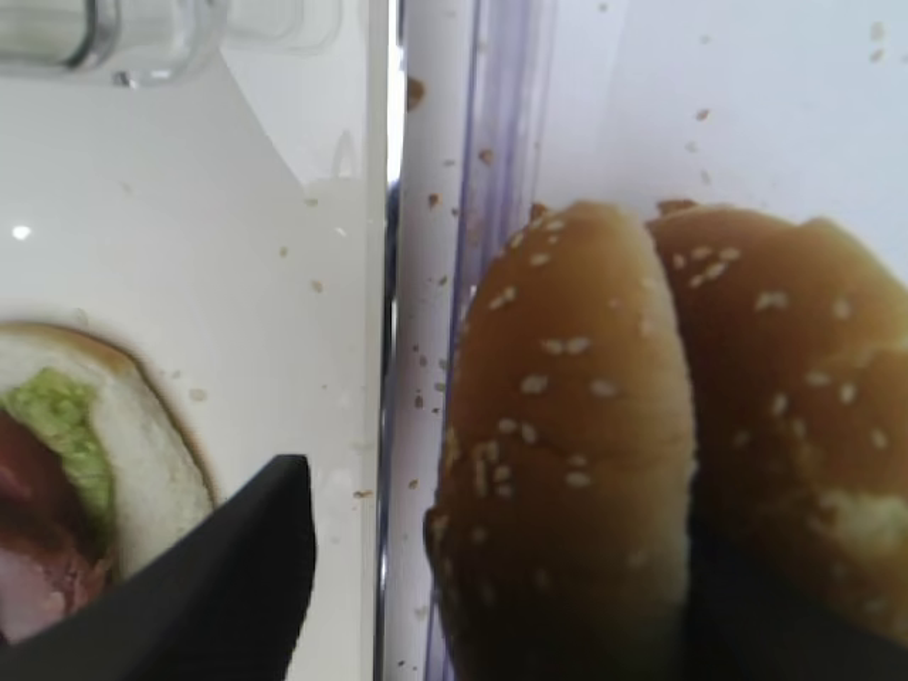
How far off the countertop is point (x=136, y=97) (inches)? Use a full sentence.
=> Point (x=136, y=97) is 0.0 in above the countertop.
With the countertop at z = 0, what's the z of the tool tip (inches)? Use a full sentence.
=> The tool tip's height over the countertop is 2.3 in.
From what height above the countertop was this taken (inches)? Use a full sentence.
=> The camera is 6.1 in above the countertop.
